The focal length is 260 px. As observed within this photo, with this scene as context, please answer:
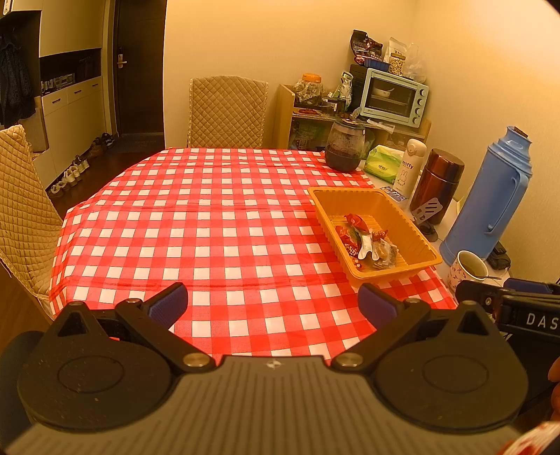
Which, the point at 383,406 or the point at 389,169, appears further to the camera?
the point at 389,169

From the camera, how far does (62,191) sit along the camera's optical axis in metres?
1.777

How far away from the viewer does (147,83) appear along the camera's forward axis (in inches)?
101.68

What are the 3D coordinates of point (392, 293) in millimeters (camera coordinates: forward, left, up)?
(438, -223, -135)

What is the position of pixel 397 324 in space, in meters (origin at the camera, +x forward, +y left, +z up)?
(0.074, -0.041, -0.034)

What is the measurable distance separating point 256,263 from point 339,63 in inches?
59.64

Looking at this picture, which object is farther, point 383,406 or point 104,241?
point 104,241

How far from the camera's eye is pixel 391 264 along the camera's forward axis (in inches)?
18.68

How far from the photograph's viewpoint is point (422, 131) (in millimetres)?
1391

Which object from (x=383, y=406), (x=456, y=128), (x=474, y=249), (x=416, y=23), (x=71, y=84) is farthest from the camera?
(x=71, y=84)

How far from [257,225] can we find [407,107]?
4.473 ft

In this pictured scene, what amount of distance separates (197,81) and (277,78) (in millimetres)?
516

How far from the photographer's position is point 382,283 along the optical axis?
45.5 centimetres

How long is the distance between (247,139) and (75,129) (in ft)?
6.650

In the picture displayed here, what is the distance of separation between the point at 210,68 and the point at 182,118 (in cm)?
37.1

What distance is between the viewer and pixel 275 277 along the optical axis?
1.472 ft

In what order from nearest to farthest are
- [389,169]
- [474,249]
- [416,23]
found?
[474,249]
[389,169]
[416,23]

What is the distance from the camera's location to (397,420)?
0.037 meters

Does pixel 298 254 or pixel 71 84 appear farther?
pixel 71 84

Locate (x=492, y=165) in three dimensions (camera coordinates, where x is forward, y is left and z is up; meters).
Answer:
(0.385, -0.453, 0.114)

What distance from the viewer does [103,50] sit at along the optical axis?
2.112 meters

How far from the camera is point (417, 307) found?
0.082 meters

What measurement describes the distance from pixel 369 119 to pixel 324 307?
4.236 feet
